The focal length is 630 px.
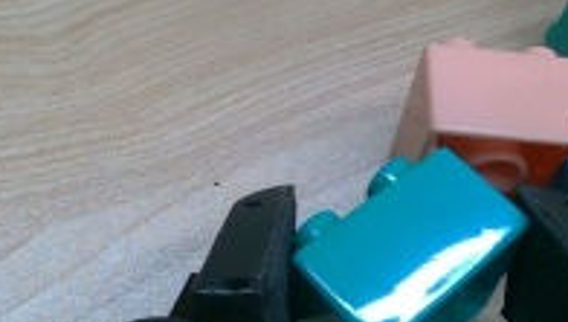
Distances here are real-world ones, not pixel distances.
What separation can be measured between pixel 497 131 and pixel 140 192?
0.229ft

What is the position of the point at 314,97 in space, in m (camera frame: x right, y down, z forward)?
(0.007, -0.014, 0.144)

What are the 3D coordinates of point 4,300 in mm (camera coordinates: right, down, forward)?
(-50, 25, 116)

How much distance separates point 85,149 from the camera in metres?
0.13

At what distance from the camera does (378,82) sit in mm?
147

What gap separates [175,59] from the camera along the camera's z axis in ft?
0.48

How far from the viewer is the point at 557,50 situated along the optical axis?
0.14 meters

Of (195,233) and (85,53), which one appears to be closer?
(195,233)

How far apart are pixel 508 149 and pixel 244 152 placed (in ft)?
0.18

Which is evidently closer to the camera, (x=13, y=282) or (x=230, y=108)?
(x=13, y=282)

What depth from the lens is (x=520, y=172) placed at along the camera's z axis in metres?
0.11

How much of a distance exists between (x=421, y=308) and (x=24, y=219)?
83 mm

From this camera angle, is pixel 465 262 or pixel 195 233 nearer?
pixel 465 262

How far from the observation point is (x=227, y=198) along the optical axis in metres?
0.13

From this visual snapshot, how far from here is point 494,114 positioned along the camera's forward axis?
0.341 ft

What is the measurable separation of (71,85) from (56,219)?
33 millimetres

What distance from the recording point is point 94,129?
0.14 metres

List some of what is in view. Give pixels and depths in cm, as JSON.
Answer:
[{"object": "teal brick", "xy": [404, 274], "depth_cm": 7.7}, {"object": "pink brick", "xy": [502, 102], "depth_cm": 10.5}]
